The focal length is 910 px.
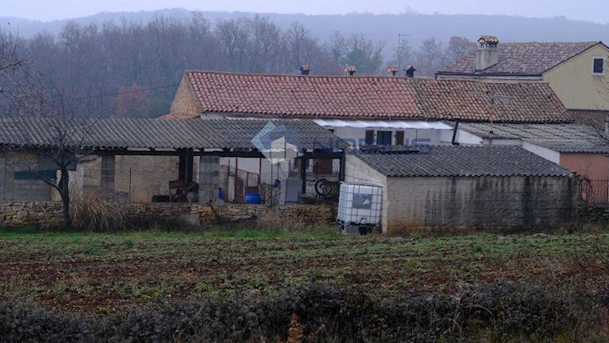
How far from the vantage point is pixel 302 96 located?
42.2m

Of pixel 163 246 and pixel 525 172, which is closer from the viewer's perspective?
pixel 163 246

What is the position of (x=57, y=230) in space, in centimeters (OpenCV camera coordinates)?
(-718, 170, 2694)

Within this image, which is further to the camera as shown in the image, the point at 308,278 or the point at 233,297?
the point at 308,278

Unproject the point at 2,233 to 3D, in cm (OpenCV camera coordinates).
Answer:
(-843, 172, 2591)

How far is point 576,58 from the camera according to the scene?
48.5 metres

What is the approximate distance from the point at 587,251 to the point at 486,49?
35133 millimetres

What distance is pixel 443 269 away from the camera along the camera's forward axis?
53.4 feet

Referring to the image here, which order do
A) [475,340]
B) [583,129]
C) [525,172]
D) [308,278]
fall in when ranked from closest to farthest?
[475,340] → [308,278] → [525,172] → [583,129]

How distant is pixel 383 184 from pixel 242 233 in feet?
14.2

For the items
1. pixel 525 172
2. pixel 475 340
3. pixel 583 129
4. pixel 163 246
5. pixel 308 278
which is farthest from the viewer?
pixel 583 129

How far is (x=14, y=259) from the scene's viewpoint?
19019 millimetres

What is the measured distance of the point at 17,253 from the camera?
66.0ft

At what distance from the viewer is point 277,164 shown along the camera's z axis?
33.1 metres

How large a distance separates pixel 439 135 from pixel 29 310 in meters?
32.0

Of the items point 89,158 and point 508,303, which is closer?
point 508,303

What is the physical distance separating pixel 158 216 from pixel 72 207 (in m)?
2.53

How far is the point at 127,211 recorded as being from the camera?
2747 centimetres

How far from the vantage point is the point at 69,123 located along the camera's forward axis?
1152 inches

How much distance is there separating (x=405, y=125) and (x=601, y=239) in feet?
59.6

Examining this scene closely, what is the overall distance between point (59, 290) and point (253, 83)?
2931 centimetres

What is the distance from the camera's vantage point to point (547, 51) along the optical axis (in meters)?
51.6

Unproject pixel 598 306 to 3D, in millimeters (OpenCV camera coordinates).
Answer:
(3509, 1613, 10825)
